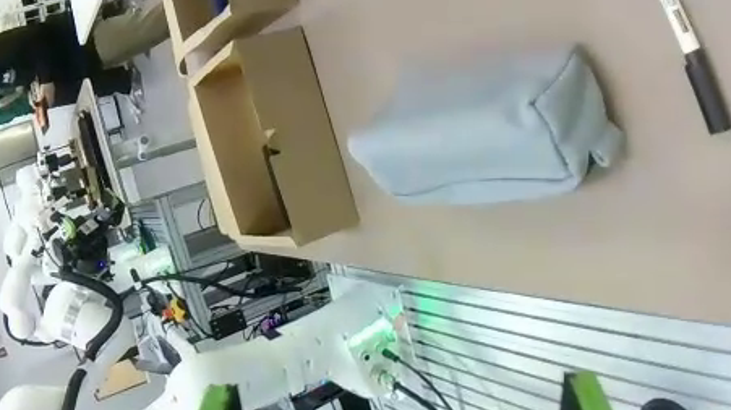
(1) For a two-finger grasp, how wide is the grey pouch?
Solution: 107 millimetres.
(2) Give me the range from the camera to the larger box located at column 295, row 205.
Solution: 635 millimetres.
